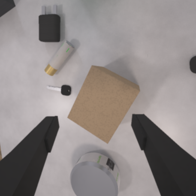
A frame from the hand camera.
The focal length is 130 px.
The depth of the key near (62, 89) is 24.4 cm.
The charger near (49, 26) and the point at (8, 124) sit about 23.6 cm from each other.
Weighing the box near (103, 102) against the battery near (59, 58) for camera distance, the nearer is the box.
